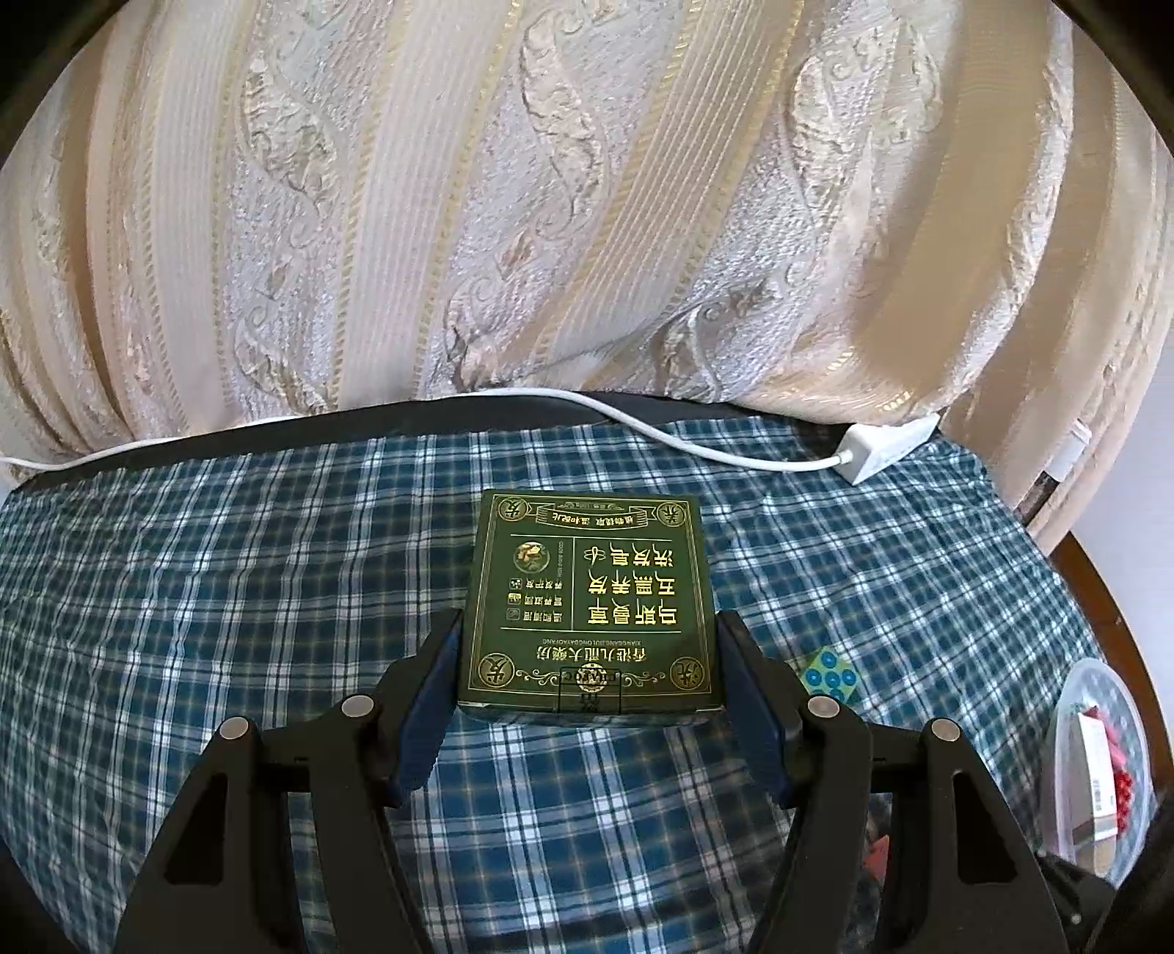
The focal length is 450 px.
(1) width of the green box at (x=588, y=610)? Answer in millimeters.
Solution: 65
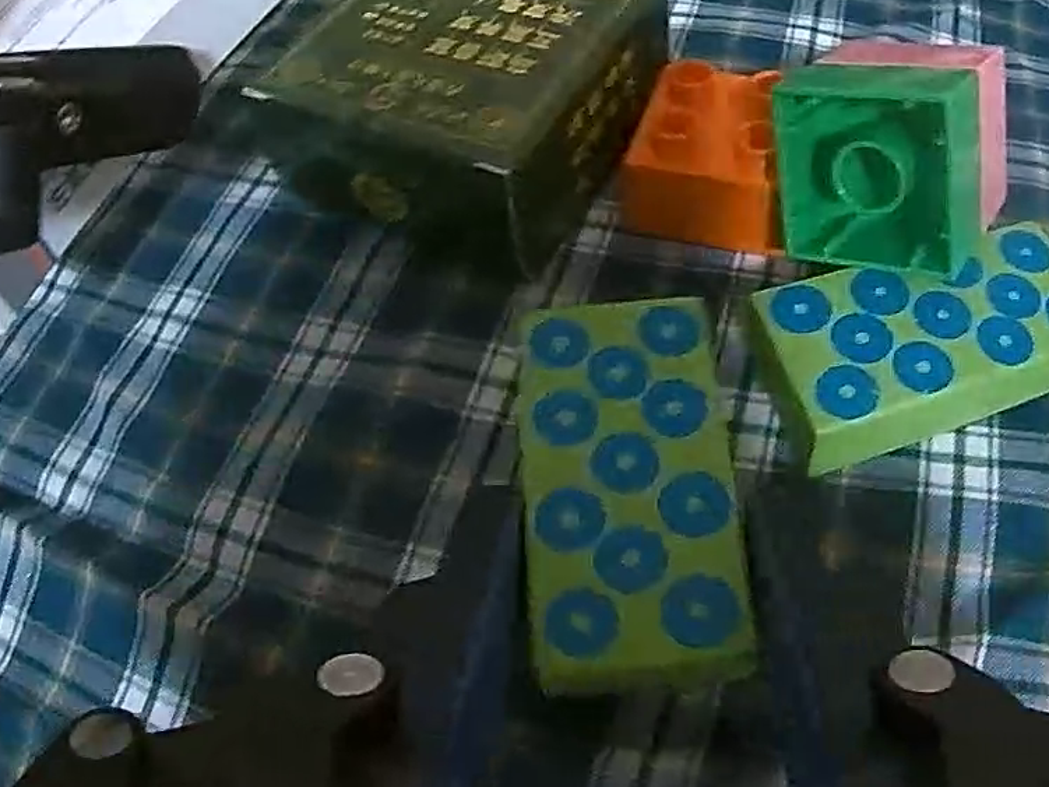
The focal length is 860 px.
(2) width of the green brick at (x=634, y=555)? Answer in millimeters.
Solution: 28
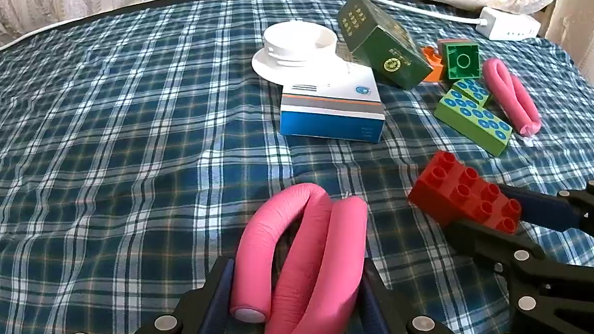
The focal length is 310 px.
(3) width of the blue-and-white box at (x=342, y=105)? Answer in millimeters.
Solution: 63
